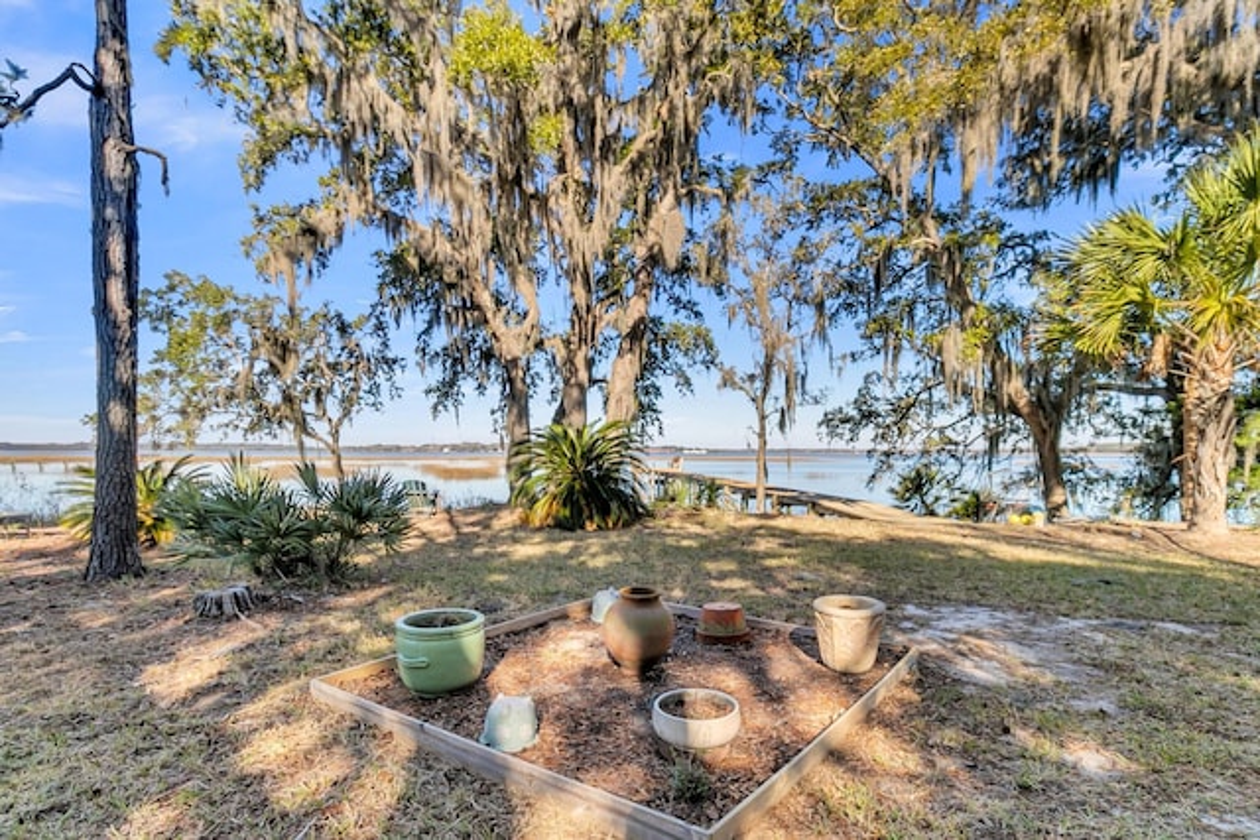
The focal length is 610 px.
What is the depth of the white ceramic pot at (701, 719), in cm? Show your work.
Opposite edges: (650, 719), (741, 719)
Real size ≈ 33.0 cm
Size in pixels = 741 - 650 = 91 px
Depth = focal length · real size / size in pixels = 610 · 33.0 / 91 = 221.2 cm
